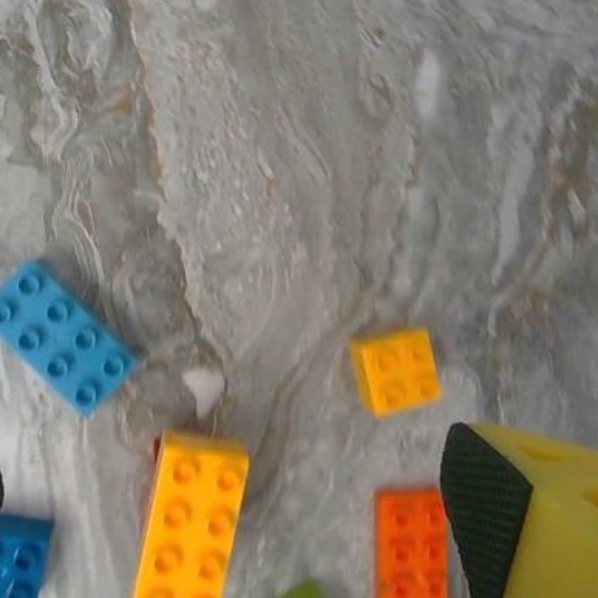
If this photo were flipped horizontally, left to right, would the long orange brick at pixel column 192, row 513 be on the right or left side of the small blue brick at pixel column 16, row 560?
left
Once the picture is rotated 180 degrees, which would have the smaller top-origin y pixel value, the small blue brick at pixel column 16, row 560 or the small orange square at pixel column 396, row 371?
the small blue brick
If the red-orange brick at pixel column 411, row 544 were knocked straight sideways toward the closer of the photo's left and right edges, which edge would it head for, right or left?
right
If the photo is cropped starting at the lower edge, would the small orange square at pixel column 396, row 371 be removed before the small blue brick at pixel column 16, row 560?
no
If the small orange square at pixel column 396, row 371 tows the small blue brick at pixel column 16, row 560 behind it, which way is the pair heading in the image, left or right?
right
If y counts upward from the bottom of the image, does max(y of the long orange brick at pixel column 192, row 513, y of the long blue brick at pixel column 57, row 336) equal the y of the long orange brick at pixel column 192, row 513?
no
